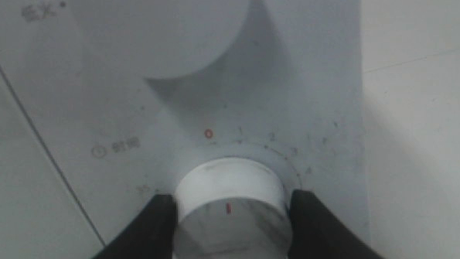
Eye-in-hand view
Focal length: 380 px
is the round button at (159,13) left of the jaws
yes
